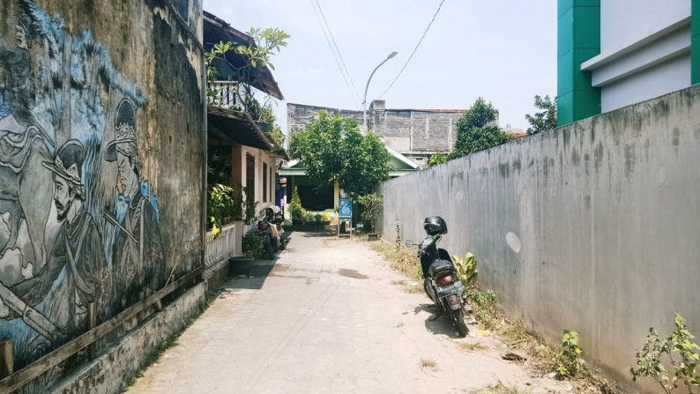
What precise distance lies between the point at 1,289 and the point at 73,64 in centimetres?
163

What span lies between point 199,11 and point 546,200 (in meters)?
5.60

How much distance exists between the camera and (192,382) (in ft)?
12.8

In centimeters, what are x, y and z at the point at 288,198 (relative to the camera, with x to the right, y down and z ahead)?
(-325, 9, 2380)

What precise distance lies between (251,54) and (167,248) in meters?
6.14

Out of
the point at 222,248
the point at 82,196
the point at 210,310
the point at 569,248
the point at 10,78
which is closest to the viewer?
the point at 10,78

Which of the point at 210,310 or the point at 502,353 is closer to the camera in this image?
the point at 502,353

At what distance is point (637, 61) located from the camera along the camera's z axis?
21.4 ft

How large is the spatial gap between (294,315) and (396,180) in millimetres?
8699

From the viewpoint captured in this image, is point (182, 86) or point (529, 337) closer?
point (529, 337)

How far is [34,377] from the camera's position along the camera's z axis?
267cm

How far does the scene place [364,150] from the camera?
59.3 ft

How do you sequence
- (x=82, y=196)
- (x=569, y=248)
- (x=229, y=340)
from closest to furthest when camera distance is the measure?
1. (x=82, y=196)
2. (x=569, y=248)
3. (x=229, y=340)

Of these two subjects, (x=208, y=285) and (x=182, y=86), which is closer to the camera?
(x=182, y=86)

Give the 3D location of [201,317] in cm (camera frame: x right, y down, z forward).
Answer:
(-201, 163, 605)

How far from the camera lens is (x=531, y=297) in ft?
16.0

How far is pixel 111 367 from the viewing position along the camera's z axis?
3586mm

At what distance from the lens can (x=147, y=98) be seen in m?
4.59

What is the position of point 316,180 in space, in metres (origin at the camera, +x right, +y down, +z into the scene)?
(-1.67, -0.85, 22.66)

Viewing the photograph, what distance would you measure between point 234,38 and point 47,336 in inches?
383

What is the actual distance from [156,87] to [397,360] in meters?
3.82

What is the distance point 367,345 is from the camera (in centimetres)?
495

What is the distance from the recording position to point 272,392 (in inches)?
145
